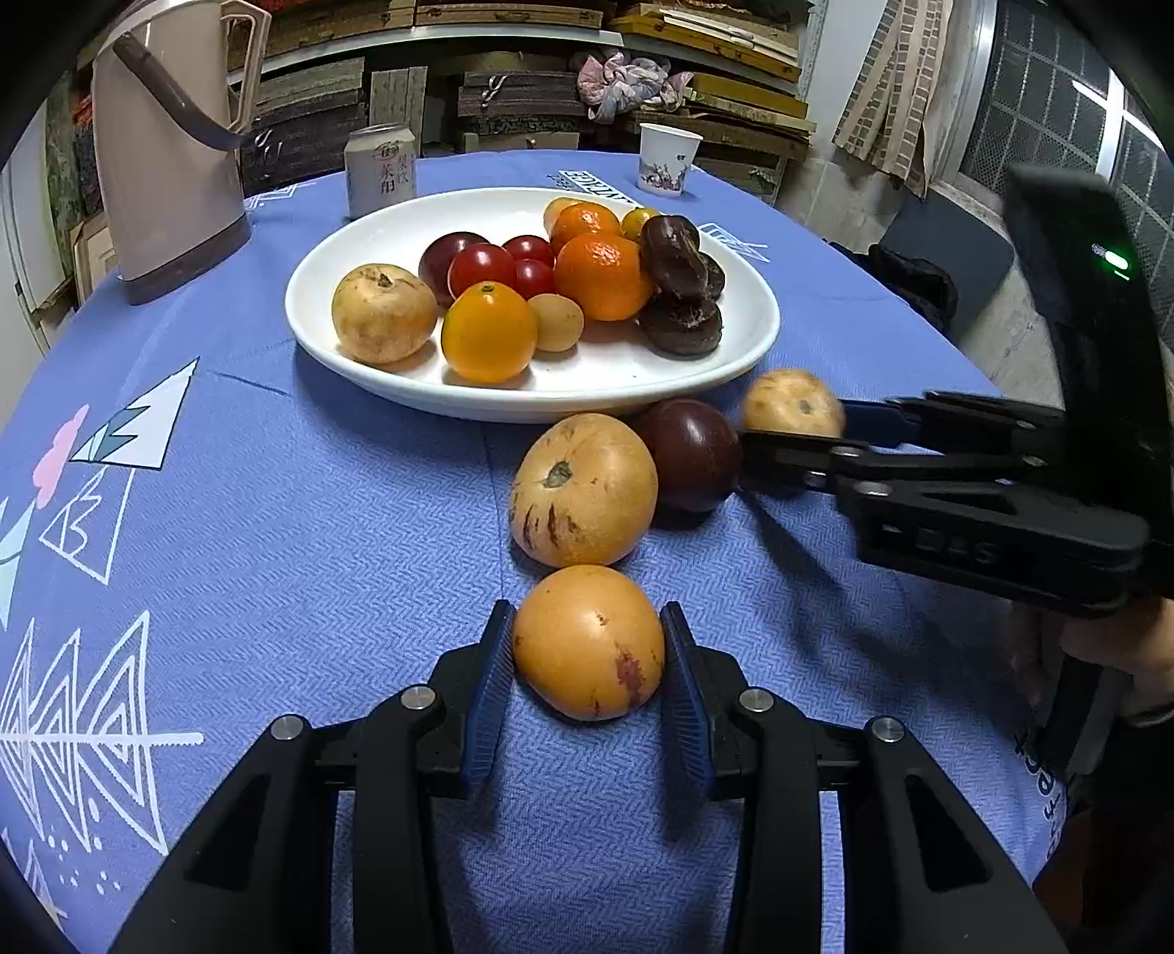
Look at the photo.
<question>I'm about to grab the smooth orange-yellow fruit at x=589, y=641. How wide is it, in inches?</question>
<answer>I'd put it at 1.6 inches.</answer>
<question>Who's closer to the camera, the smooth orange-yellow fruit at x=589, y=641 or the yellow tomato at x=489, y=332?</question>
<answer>The smooth orange-yellow fruit is closest.</answer>
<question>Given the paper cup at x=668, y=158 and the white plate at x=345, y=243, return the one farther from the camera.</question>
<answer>The paper cup is deeper.</answer>
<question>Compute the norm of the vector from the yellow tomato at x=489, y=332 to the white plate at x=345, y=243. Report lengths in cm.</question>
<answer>I'd say 15.3 centimeters.</answer>
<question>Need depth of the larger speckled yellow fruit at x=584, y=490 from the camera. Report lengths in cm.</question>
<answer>I'd estimate 12.0 centimeters.</answer>
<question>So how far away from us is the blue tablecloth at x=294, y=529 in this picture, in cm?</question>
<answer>The blue tablecloth at x=294, y=529 sits about 13.4 centimeters away.</answer>
